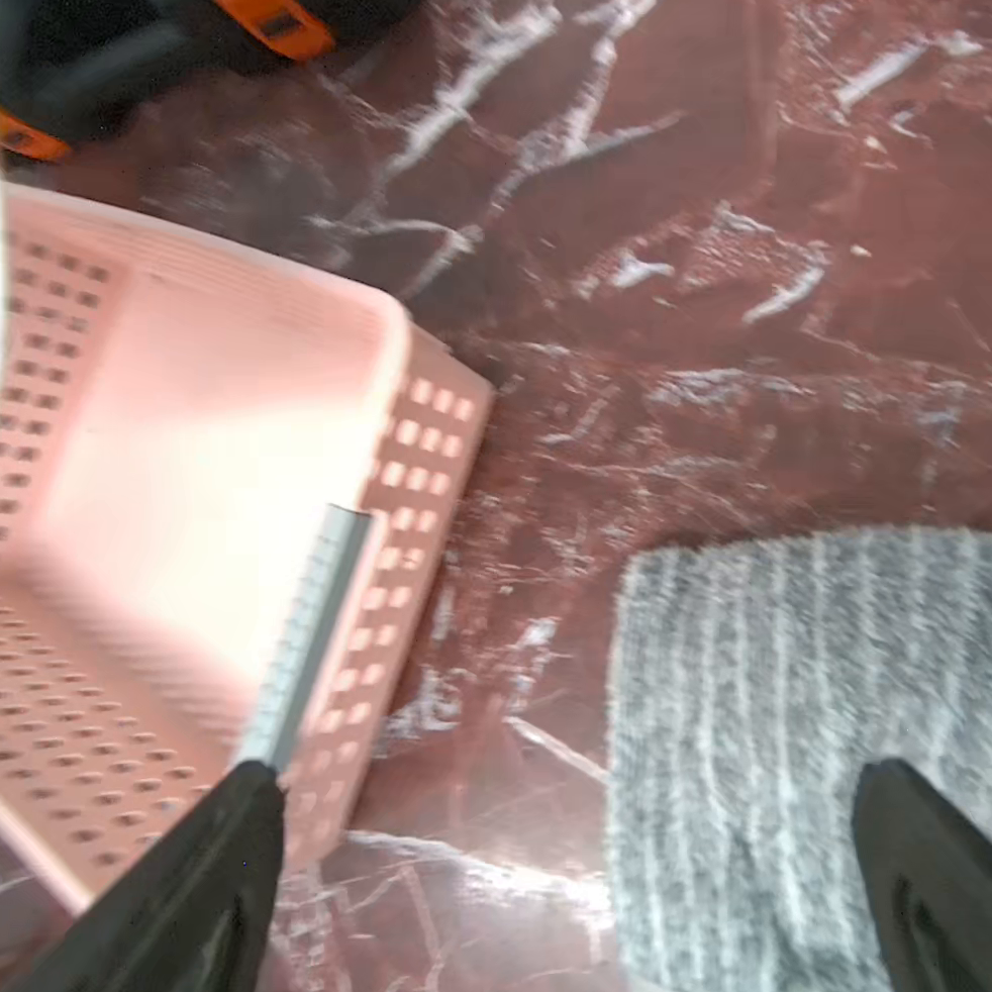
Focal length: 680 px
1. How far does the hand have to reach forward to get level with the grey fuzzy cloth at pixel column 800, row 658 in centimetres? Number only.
8
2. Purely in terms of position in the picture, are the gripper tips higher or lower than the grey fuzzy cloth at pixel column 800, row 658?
lower
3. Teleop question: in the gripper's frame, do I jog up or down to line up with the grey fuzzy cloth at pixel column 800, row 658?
down
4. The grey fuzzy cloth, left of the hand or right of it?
right
